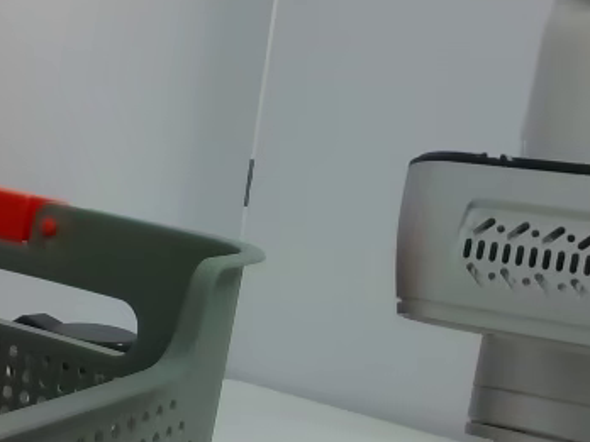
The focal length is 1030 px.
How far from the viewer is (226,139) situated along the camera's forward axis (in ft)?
2.86

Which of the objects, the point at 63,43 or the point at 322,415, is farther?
the point at 322,415

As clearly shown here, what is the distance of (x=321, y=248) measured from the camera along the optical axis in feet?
2.95

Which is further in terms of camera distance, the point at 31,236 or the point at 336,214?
the point at 336,214

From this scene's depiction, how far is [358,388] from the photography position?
2.939ft

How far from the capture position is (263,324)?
0.92 metres

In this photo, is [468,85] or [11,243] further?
[468,85]

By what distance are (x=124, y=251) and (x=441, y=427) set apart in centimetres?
49.2

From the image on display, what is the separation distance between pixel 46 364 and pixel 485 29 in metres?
0.50

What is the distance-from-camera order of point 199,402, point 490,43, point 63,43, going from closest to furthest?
point 199,402 < point 63,43 < point 490,43

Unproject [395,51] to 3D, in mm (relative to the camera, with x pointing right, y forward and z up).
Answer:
(82, 866, 139)

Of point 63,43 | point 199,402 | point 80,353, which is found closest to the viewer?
point 199,402

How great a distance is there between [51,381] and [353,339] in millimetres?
457

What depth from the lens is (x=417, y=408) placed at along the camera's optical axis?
877 mm

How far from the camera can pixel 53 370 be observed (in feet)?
1.53

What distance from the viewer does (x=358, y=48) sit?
877 mm

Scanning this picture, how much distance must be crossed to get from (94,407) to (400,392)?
61.6 centimetres

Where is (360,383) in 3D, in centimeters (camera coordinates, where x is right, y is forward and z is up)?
(5.7, 89.5, -14.2)

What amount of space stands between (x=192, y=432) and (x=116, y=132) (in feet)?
1.26

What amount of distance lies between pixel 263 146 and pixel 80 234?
1.515 ft

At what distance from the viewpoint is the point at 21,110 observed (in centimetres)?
63.1

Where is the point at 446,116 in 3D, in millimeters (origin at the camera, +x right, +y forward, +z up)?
(123, 854, 85)

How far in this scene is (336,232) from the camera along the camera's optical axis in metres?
0.89
